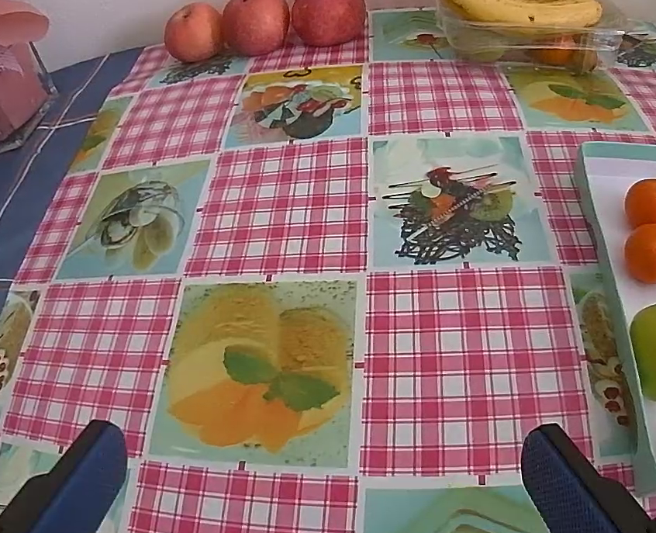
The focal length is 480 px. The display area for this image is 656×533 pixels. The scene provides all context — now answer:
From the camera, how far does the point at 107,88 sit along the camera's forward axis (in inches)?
18.55

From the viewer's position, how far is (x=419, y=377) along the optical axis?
0.23 metres

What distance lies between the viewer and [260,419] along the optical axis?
0.23 metres

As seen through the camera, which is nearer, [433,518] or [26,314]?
[433,518]

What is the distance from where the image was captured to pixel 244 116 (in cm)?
37.2

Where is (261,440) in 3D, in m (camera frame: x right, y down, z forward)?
(-0.033, 0.086, 0.222)

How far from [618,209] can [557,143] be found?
68mm

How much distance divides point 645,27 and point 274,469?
566 millimetres

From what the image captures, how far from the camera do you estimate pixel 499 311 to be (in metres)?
0.24

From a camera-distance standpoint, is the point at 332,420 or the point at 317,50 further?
the point at 317,50

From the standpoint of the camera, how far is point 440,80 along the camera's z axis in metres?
0.37

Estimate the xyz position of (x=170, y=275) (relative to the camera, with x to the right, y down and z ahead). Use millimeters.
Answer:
(-101, 6, 294)

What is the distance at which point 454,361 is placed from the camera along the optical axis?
23.2 cm

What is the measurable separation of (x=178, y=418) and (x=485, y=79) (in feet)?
1.13

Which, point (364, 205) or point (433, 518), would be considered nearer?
point (433, 518)

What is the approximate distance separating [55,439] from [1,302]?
139 millimetres

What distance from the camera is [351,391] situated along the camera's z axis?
0.23 m

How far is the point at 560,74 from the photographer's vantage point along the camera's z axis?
0.36 m

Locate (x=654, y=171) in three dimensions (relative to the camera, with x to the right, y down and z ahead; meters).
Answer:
(0.229, -0.068, 0.273)

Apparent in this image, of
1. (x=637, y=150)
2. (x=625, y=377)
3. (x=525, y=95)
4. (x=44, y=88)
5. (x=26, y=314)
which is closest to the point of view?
(x=625, y=377)

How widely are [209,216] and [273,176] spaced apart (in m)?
0.05

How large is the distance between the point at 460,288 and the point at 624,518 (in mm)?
198

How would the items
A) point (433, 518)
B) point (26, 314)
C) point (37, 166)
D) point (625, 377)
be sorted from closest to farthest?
1. point (433, 518)
2. point (625, 377)
3. point (26, 314)
4. point (37, 166)
